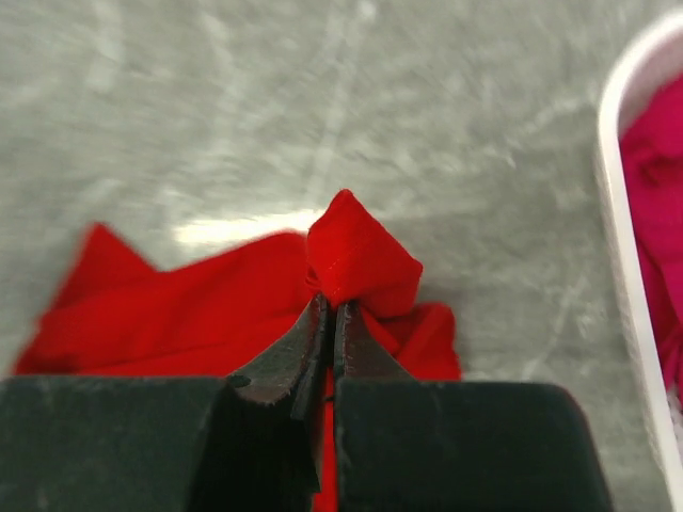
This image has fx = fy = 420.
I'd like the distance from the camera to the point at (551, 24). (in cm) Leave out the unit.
33.7
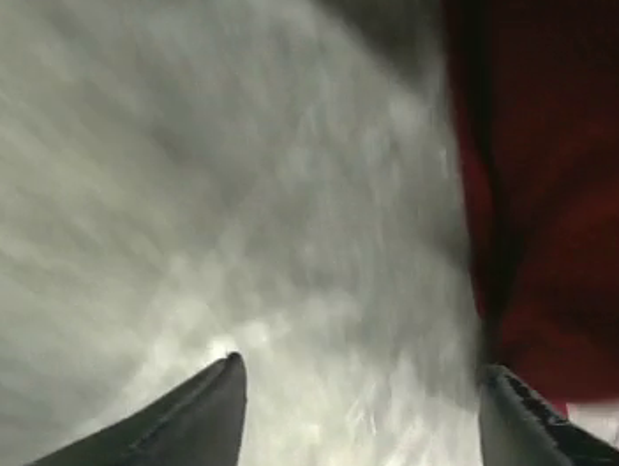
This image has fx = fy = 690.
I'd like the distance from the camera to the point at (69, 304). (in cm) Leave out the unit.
25.4
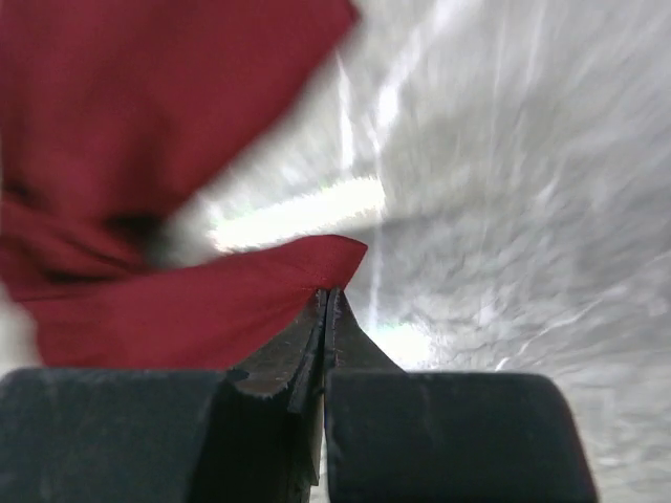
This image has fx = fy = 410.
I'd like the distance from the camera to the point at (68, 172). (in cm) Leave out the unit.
28.9
